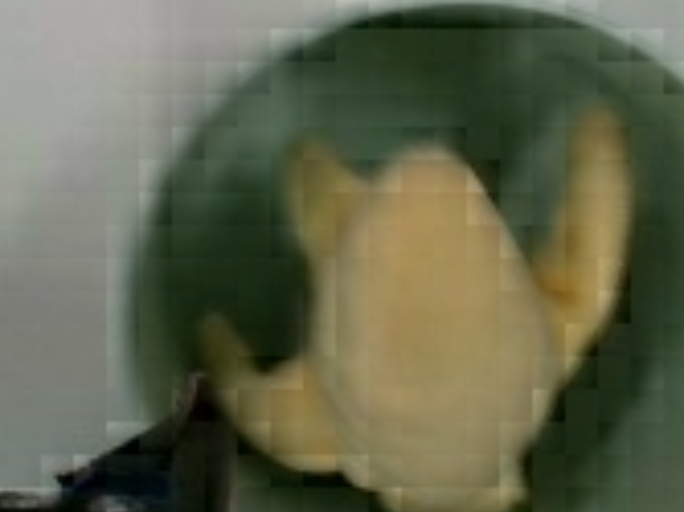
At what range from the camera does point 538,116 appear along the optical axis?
26.5 centimetres

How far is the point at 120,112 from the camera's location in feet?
0.959

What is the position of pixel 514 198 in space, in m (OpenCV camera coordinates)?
(0.036, -0.012, 0.269)

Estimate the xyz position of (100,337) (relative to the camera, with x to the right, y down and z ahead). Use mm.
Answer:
(-56, 19, 288)

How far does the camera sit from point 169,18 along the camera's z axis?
294 millimetres

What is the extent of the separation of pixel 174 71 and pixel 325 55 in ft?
0.142

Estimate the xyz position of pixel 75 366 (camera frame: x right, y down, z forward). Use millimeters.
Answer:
(-61, 25, 287)

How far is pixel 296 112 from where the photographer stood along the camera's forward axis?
0.271 meters

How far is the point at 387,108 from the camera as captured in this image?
0.888 ft

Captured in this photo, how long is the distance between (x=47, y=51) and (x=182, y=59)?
3.2 centimetres

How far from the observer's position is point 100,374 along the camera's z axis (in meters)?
0.287

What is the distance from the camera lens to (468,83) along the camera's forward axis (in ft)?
0.877

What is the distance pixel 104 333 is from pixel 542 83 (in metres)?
0.113

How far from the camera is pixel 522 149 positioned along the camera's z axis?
0.268 metres

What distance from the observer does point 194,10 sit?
0.294 m

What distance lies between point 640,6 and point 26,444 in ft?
0.572
